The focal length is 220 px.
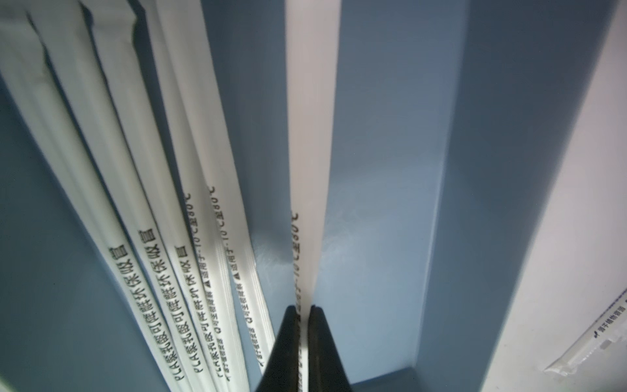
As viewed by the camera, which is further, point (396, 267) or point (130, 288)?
point (396, 267)

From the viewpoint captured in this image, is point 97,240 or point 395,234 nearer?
point 97,240

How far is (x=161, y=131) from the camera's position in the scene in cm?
8.2

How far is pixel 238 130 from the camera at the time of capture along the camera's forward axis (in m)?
0.09

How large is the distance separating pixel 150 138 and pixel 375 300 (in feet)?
0.46

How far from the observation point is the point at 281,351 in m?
0.07

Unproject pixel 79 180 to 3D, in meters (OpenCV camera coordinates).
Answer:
(-0.087, -0.005, 0.083)

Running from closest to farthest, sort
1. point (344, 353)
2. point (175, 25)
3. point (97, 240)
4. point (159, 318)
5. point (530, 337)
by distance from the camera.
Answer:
point (175, 25) < point (97, 240) < point (159, 318) < point (344, 353) < point (530, 337)

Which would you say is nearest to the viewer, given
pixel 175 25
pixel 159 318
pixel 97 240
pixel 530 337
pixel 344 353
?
pixel 175 25

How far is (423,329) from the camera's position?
0.15 metres

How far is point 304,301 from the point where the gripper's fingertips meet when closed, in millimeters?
7

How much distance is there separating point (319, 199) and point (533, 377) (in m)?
0.29

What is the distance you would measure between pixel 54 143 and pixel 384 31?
124mm

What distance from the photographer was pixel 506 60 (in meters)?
0.08

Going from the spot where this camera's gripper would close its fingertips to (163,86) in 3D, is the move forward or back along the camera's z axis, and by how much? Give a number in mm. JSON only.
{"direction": "back", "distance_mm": 21}

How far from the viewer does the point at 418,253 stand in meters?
0.13

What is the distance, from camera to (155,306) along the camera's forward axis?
0.372ft

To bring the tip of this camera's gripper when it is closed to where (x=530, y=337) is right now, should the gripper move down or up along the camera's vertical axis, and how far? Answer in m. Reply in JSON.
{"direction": "down", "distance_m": 0.062}

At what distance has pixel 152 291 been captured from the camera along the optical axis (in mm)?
112

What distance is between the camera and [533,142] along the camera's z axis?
0.08 m

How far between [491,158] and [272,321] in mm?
131

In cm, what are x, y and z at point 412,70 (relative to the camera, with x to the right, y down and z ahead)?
(4.1, -4.7, 8.8)

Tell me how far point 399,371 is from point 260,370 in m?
0.11

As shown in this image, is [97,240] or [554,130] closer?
[554,130]

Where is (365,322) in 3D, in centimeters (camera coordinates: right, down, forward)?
(3.6, 7.9, 14.4)

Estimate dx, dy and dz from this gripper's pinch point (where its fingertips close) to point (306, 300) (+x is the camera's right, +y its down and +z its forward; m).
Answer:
(-0.002, -0.006, 0.001)
